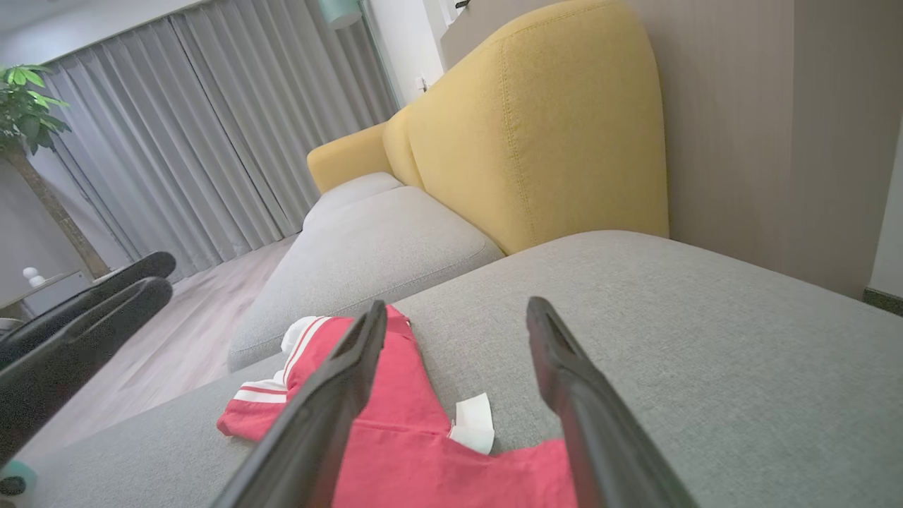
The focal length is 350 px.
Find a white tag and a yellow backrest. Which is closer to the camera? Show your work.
White tag: at (471, 432), depth ~ 22.8 cm
Yellow backrest: at (534, 125), depth ~ 53.9 cm
Depths: 22.8 < 53.9
Closer: white tag
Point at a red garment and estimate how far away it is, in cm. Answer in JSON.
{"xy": [409, 468], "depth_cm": 19.4}
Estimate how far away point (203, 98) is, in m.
2.963
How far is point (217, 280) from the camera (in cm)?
278.5
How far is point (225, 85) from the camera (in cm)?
297.0
